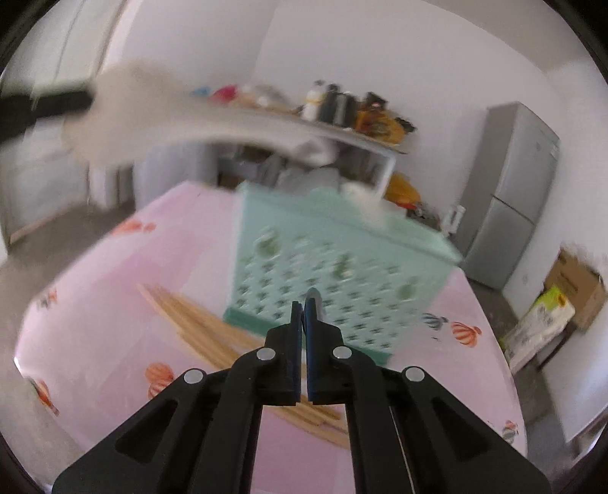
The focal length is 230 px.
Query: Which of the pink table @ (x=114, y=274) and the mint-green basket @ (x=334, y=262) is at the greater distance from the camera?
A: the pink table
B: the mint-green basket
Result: A
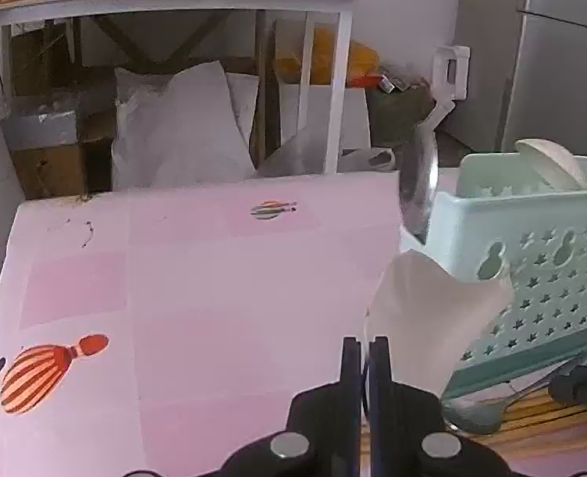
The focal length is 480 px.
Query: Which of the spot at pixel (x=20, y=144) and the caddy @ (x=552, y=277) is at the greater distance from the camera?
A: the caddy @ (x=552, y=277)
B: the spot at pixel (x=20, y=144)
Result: B
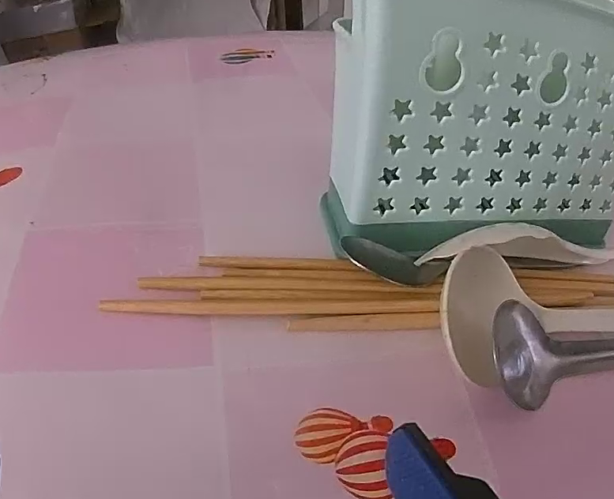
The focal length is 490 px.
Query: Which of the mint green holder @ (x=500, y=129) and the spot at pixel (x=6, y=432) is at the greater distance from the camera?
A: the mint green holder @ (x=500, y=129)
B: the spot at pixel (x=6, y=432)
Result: A
